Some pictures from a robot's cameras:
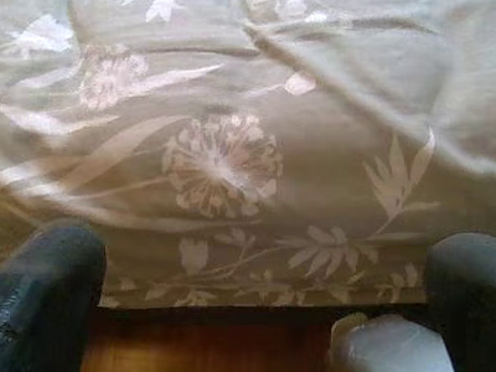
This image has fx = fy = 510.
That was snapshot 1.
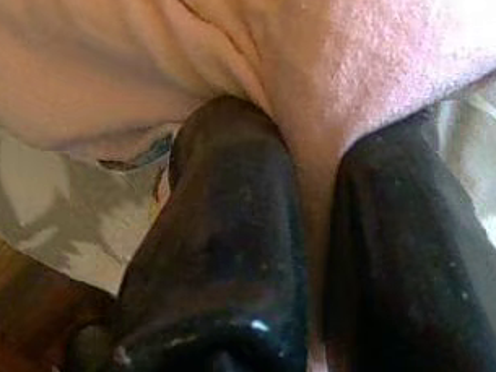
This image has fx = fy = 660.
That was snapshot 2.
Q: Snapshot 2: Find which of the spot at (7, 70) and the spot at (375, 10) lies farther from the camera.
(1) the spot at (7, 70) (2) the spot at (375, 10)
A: 1
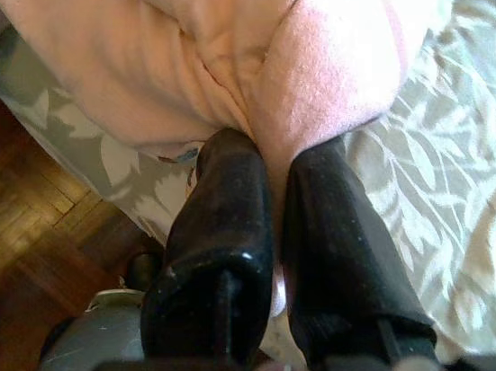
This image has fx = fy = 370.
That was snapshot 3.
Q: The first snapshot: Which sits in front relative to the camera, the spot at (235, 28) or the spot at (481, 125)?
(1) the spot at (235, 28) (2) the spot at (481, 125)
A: 2
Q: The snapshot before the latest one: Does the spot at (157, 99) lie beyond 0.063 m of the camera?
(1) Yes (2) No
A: 1
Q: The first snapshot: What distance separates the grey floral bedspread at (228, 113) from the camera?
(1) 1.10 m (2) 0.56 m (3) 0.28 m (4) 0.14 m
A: 3
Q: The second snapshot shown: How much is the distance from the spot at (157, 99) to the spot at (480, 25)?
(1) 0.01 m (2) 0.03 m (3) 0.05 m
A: 3
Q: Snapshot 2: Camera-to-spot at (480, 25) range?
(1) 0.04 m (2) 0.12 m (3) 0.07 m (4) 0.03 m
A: 3
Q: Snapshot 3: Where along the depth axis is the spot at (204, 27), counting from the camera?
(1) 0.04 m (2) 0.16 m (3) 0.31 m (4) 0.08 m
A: 4
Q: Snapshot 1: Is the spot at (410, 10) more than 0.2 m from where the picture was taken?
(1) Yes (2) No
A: 1
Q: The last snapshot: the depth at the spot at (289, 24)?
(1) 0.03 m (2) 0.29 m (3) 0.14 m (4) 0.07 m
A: 4
